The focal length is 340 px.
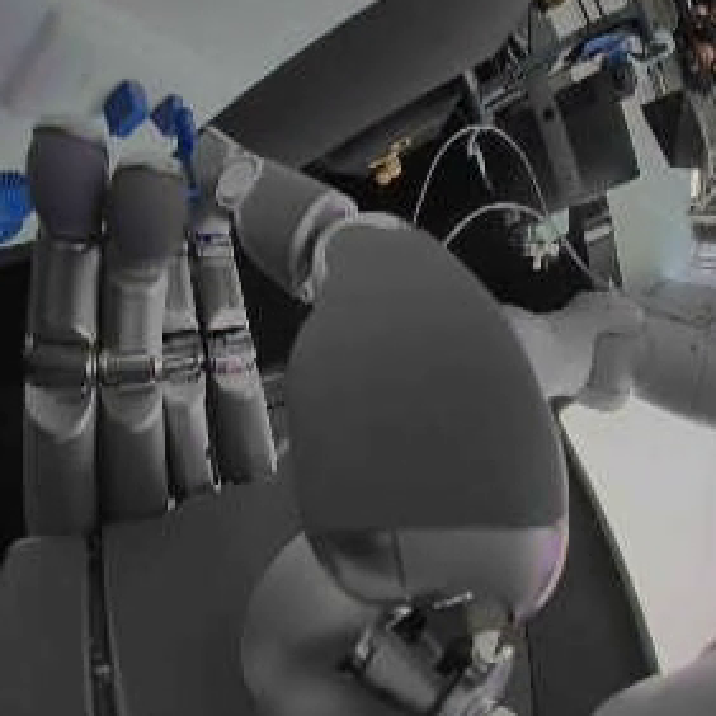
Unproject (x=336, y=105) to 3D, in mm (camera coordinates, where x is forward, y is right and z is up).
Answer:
(371, -17, 244)

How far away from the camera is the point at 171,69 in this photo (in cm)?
13.7

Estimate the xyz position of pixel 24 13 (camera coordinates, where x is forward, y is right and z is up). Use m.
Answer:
(0.051, -0.108, 0.091)

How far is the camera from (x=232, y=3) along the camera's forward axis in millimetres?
117

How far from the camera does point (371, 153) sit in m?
1.455

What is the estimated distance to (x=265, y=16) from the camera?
0.141 meters

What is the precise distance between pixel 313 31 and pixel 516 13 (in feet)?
1.100

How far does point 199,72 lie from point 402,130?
1.308 m

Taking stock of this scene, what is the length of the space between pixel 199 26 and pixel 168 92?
52 mm

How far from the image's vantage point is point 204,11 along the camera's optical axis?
0.365ft

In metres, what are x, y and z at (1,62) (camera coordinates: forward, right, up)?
(0.058, -0.129, 0.085)

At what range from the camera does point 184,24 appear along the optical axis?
4.36 inches

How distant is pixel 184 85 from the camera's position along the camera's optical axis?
0.517 ft

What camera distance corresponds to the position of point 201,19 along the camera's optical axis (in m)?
0.115

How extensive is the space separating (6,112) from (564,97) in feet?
4.192

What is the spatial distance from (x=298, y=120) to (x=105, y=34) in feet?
0.950

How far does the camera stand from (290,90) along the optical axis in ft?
0.867

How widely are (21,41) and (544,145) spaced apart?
1.236 m
